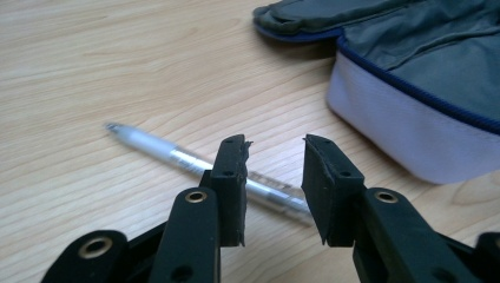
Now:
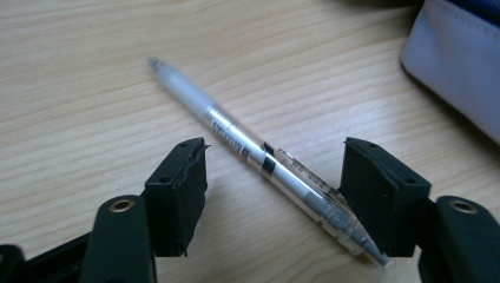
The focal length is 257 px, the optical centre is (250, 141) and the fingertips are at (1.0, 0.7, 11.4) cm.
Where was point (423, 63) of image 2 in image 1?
[340, 102]
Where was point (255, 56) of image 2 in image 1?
[210, 104]
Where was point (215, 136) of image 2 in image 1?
[183, 173]
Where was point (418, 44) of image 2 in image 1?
[335, 88]
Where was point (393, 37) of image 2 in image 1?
[320, 82]
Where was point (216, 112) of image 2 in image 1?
[181, 152]
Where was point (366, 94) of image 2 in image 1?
[301, 129]
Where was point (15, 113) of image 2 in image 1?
out of view
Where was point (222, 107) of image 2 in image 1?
[185, 149]
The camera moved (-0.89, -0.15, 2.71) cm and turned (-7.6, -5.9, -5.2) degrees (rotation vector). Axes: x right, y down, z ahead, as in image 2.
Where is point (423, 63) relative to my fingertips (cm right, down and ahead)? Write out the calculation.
In image 1: (340, 102)
Lens distortion: small
With the camera's turn undone = (340, 102) rotated by (7.6, 5.9, 5.2) degrees = (379, 74)
Disparity in x = 379 − 423 = -44 px
Pixels from centre = 379 − 250 = 129 px
Depth = (focal length × move right − pixels from centre × move ahead) ÷ disparity = (257 × (-0.89) − 129 × 2.71) ÷ (-44) = (-228.73 − 349.59) ÷ (-44) = -578.32 ÷ (-44) = 13.1 cm
Right of the camera = (x − centre x) × depth ÷ focal length = (423 − 250) × 13.1 ÷ 257 = 8.8 cm
Down from the camera = (y − centre y) × depth ÷ focal length = (63 − 141) × 13.1 ÷ 257 = -4.0 cm
From the fingertips = (right, down, depth) − fingertips = (8.8, -4.0, 13.1) − (1.0, 0.7, 11.4) = (7.8, -4.7, 1.7) cm
If I closed now, would that point be between the fingertips? no
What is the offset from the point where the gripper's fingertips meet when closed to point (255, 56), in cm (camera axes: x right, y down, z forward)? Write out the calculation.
In image 1: (210, 104)
Lens distortion: small
With the camera's turn undone = (210, 104) rotated by (7.6, 5.9, 5.2) degrees = (241, 67)
Disparity in x = 241 − 255 = -14 px
Pixels from centre = 241 − 250 = -9 px
Depth = (focal length × move right − pixels from centre × move ahead) ÷ disparity = (257 × (-0.89) − (-9) × 2.71) ÷ (-14) = (-228.73 − (-24.39)) ÷ (-14) = -204.34 ÷ (-14) = 14.6 cm
Right of the camera = (x − centre x) × depth ÷ focal length = (255 − 250) × 14.6 ÷ 257 = 0.3 cm
Down from the camera = (y − centre y) × depth ÷ focal length = (56 − 141) × 14.6 ÷ 257 = -4.8 cm
From the fingertips = (right, down, depth) − fingertips = (0.3, -4.8, 14.6) − (1.0, 0.7, 11.4) = (-0.7, -5.5, 3.2) cm
If I closed now, would that point be between the fingertips? no
